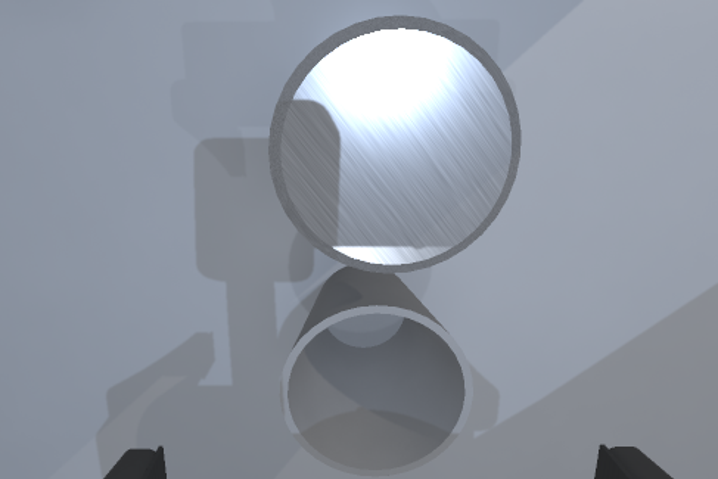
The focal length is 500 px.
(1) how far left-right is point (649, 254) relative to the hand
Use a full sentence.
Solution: Measured left/right from the fingertips, point (649, 254) sits 16 cm right.
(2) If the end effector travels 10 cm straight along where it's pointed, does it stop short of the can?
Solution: No
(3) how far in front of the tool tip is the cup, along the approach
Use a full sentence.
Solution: The axial distance from the jaws to the cup is 14 cm.
